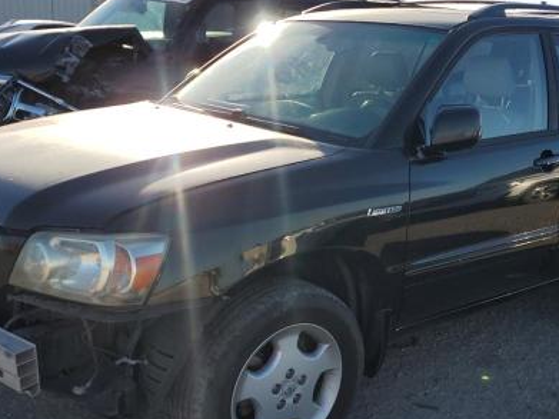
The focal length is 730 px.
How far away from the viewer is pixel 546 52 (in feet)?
12.6

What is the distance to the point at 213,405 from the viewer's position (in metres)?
2.60

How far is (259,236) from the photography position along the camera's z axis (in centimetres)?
262

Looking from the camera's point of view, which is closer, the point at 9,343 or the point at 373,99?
the point at 9,343

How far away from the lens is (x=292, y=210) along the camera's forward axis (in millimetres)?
2719

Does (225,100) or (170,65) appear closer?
(225,100)

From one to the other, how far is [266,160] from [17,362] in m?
1.16

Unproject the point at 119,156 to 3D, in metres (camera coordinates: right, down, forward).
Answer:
(-0.62, -0.20, 2.91)

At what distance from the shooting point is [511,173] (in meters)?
3.48

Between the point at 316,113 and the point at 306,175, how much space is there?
27.8 inches

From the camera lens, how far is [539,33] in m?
3.83

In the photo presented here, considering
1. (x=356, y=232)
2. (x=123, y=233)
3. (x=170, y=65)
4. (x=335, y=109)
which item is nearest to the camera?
(x=123, y=233)

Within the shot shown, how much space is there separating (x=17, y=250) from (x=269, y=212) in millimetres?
869

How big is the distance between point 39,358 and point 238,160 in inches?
40.4

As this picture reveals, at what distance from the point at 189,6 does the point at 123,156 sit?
4737mm

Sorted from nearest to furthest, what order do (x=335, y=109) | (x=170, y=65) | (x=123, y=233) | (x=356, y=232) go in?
1. (x=123, y=233)
2. (x=356, y=232)
3. (x=335, y=109)
4. (x=170, y=65)

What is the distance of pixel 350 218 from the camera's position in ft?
9.44

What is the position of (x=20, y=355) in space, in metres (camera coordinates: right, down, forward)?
(-0.84, 0.48, 2.42)

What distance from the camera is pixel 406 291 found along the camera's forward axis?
3.20m

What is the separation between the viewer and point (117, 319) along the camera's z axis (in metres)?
2.41

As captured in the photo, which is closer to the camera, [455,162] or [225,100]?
[455,162]

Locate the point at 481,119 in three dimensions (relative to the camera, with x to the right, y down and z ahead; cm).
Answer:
(94, -42, 335)

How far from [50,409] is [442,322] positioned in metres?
1.86
